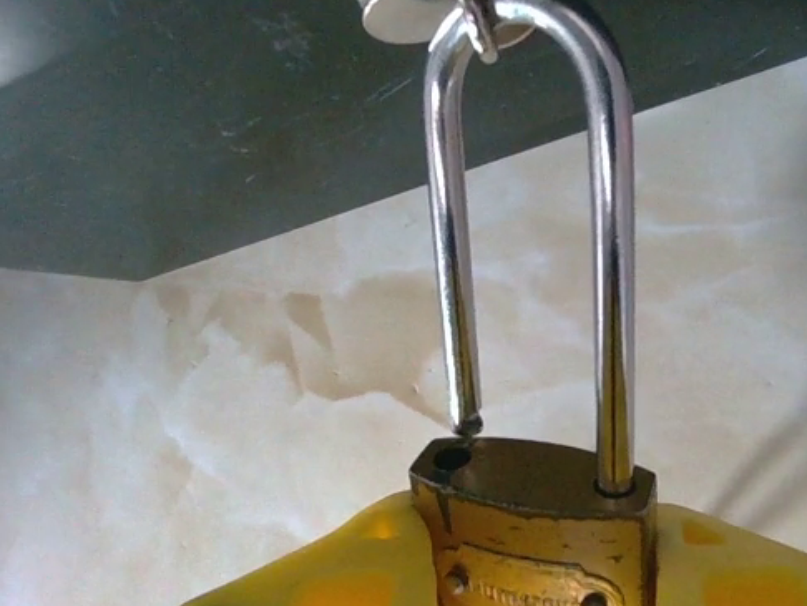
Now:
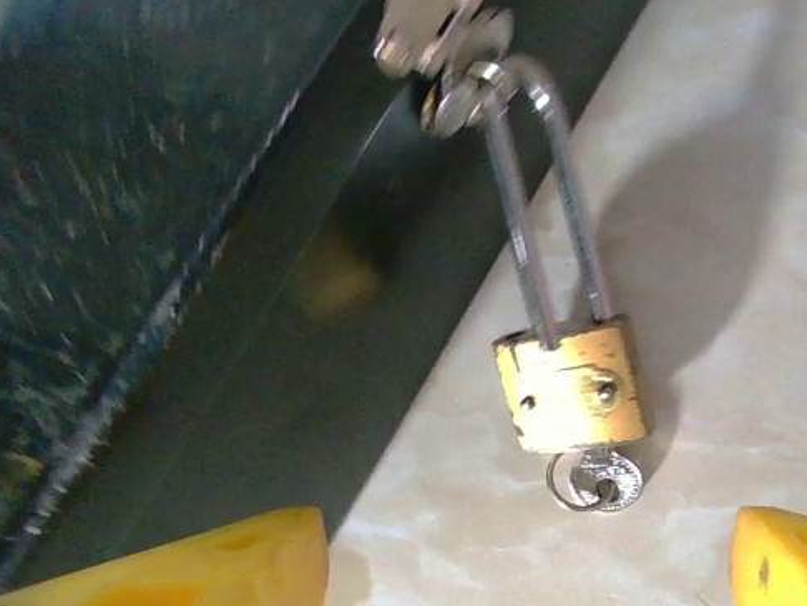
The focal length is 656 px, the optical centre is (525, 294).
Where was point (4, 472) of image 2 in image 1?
out of view
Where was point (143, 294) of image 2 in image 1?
out of view
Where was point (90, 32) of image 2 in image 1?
out of view
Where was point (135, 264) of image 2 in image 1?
out of view
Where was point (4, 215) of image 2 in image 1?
out of view
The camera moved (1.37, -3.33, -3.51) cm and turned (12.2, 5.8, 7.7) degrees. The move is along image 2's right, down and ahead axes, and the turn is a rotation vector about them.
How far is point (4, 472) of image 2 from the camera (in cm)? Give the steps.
Same point in image 1: out of view, so can't triangulate
Estimated depth ≈ 8.2 cm
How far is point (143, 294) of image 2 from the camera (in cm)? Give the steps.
Same point in image 1: out of view, so can't triangulate
Estimated depth ≈ 8.3 cm
